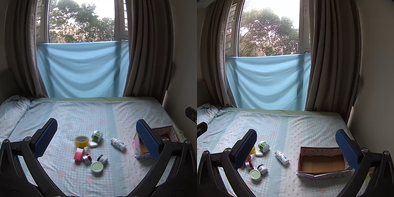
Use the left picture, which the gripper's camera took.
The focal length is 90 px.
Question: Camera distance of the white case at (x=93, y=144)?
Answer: It's about 56.6cm away.

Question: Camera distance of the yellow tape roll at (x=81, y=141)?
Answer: It's about 54.4cm away.

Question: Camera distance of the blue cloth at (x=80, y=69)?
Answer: It's about 111.4cm away.

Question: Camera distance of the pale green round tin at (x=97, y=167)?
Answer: It's about 41.2cm away.

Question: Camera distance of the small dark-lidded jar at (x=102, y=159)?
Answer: It's about 45.0cm away.

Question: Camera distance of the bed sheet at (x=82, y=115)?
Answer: It's about 82.4cm away.

